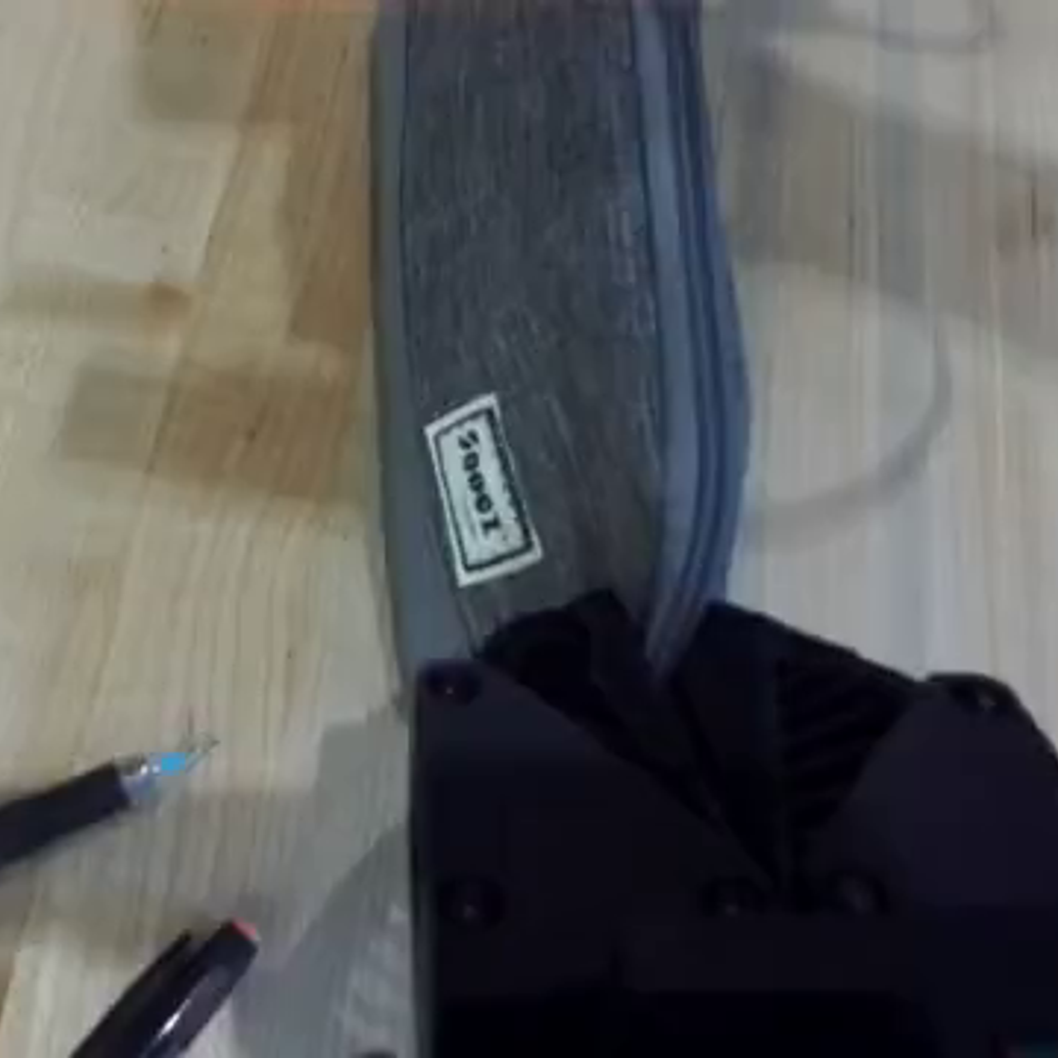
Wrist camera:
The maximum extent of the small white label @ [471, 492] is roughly 4 centimetres.
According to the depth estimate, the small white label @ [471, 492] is 22 centimetres from the camera.
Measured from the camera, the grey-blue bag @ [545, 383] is 21 centimetres away.
